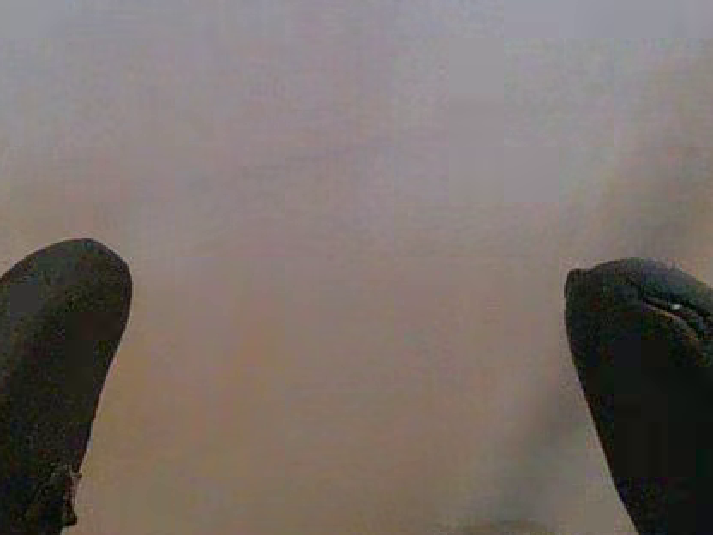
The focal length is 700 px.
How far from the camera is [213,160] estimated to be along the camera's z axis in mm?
273

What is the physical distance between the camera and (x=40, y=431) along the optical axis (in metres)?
0.070

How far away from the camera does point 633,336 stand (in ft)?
0.288

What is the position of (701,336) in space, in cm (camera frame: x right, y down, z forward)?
(3.7, 0.7, 7.8)

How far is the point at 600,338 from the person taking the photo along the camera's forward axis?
0.096 meters

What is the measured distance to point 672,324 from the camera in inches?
3.18

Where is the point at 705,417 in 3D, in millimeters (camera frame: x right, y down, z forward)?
(35, 15, 76)

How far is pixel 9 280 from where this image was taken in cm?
8.1

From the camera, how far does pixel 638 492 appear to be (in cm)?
8.8

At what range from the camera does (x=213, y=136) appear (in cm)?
26.5

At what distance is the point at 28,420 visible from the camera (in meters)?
0.067

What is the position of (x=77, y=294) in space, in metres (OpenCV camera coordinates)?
(-0.033, 0.003, 0.081)
